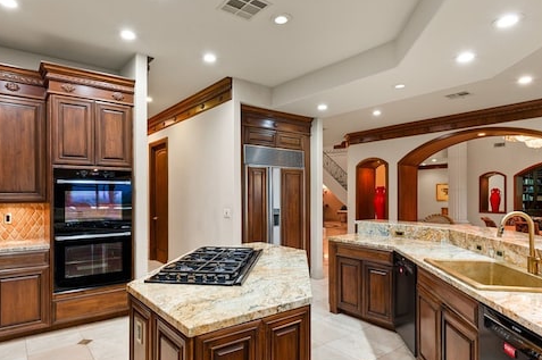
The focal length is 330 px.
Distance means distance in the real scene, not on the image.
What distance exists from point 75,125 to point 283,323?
9.83 feet

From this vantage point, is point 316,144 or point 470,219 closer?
point 316,144

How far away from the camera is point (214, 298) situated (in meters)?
1.64

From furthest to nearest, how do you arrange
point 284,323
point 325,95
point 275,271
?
1. point 325,95
2. point 275,271
3. point 284,323

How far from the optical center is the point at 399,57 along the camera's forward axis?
334 centimetres

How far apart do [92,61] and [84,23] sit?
1019mm

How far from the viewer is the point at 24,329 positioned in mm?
3056

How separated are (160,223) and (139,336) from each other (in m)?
4.78

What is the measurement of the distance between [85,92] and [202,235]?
8.26 feet

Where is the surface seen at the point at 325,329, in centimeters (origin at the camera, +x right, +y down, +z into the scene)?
(57, 160, 358)

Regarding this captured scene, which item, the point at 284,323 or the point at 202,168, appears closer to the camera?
the point at 284,323

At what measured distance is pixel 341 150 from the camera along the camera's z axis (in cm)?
1176

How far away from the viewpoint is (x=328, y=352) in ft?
10.1

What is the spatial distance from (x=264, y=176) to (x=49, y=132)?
2761 millimetres

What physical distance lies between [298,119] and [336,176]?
7884mm

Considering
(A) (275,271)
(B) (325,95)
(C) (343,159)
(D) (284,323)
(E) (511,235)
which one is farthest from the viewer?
(C) (343,159)

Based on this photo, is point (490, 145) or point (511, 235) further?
point (490, 145)

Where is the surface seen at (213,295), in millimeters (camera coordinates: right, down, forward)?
(-299, 592, 1675)

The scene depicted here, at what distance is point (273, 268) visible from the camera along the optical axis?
2.30m

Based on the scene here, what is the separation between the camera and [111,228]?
11.4 feet

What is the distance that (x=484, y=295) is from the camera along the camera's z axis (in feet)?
6.16

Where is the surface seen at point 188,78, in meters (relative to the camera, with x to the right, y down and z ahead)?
(-1.13, -1.37, 4.44)

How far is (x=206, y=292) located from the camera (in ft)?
5.66
